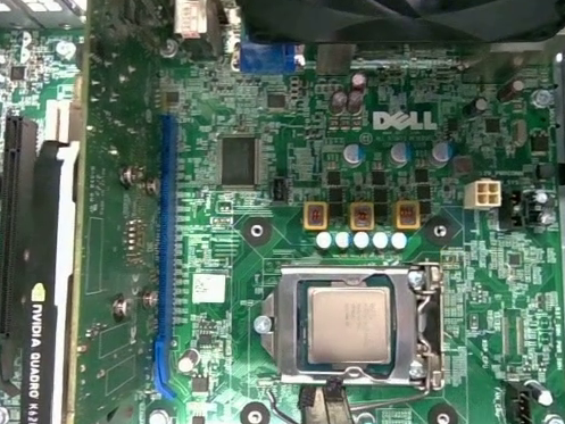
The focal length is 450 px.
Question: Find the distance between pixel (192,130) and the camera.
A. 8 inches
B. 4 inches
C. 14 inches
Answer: A

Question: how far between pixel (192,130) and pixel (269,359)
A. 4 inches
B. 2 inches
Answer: A

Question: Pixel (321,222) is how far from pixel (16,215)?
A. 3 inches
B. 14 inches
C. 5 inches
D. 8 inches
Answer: C

